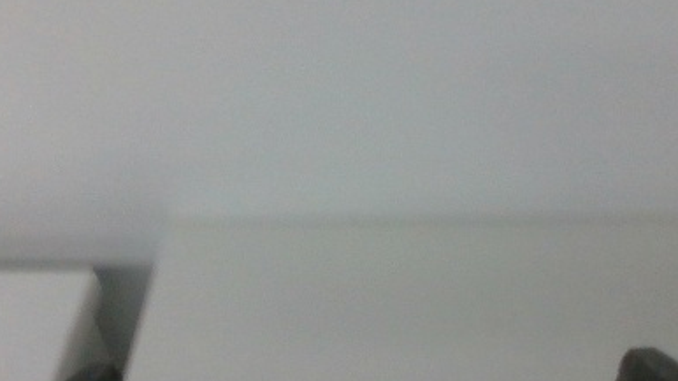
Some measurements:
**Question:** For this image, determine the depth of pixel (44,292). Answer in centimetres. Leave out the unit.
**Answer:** 70.2

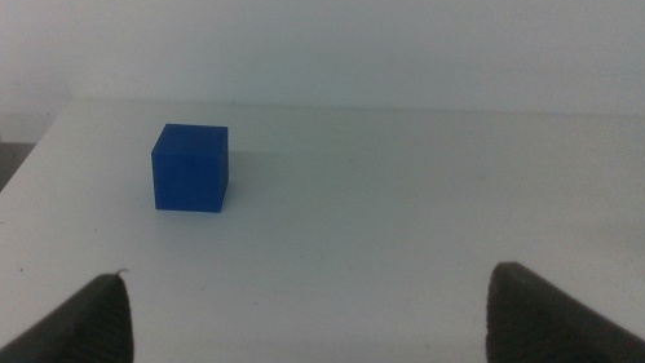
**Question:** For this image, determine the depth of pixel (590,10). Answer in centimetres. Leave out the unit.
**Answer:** 60.6

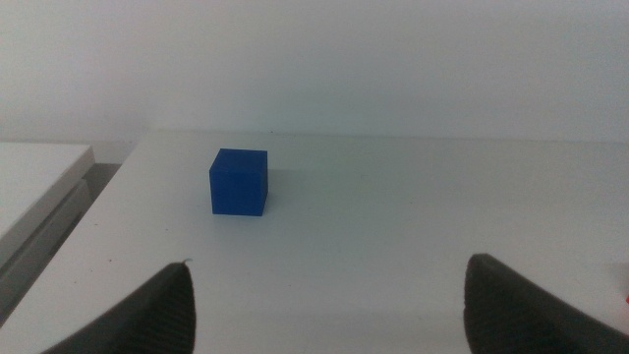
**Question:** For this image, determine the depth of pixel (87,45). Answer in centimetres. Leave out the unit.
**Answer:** 57.5

